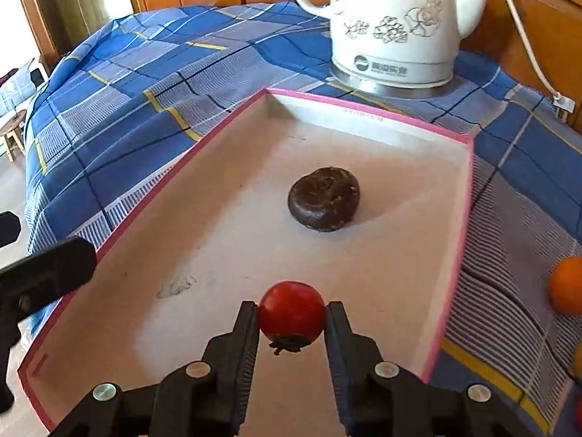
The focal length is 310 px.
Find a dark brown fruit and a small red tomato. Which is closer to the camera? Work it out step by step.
Dark brown fruit: pixel (323, 199), depth ≈ 18.2 cm
Small red tomato: pixel (292, 309), depth ≈ 10.8 cm
Compare the depths: 10.8 < 18.2
Closer: small red tomato
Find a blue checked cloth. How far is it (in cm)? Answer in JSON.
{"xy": [89, 185], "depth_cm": 22.9}
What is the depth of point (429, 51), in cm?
25.2
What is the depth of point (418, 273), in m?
0.172
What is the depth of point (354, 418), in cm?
6.3
